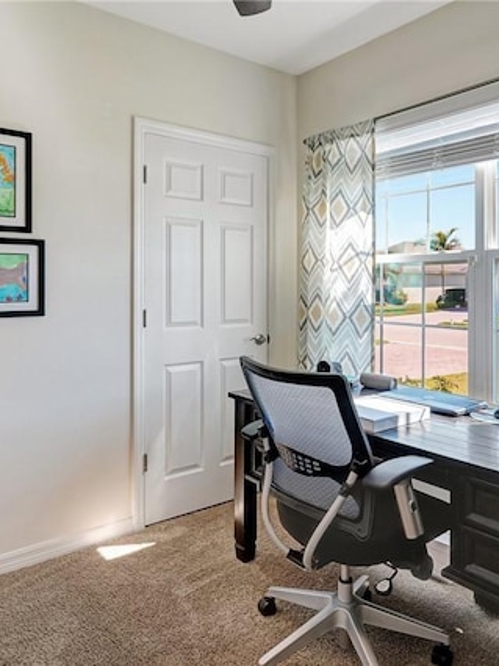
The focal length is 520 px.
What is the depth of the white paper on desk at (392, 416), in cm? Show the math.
Endpoints: (361, 423), (429, 408)
Real span ~ 24.8 cm
Apparent span = sqrt((429 - 361)**2 + (423 - 408)**2) = 70 px
Depth = focal length * real span / apparent span = 520 * 24.8 / 70 = 184.2 cm
